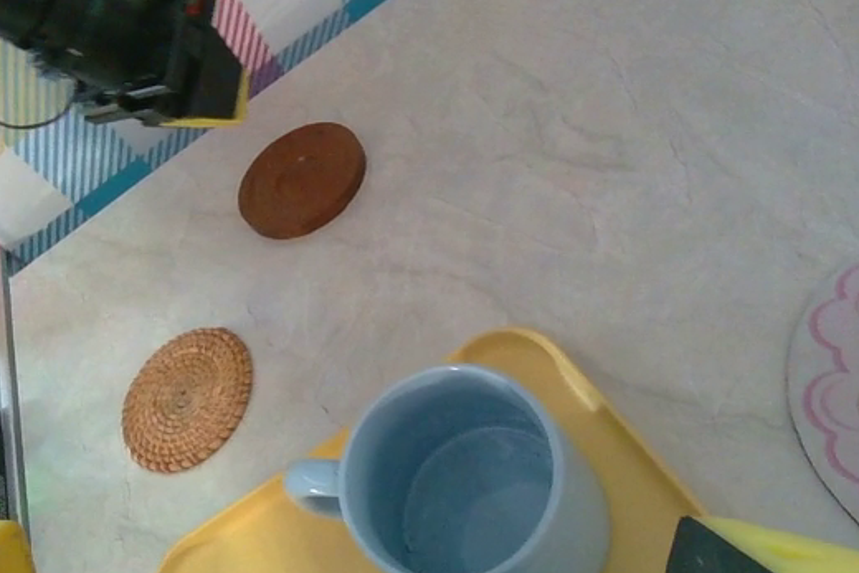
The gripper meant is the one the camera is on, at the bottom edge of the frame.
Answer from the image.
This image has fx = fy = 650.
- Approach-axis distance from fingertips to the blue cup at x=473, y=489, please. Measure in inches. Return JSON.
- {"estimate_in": 7.3}
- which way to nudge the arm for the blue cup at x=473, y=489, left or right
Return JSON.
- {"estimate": "right"}
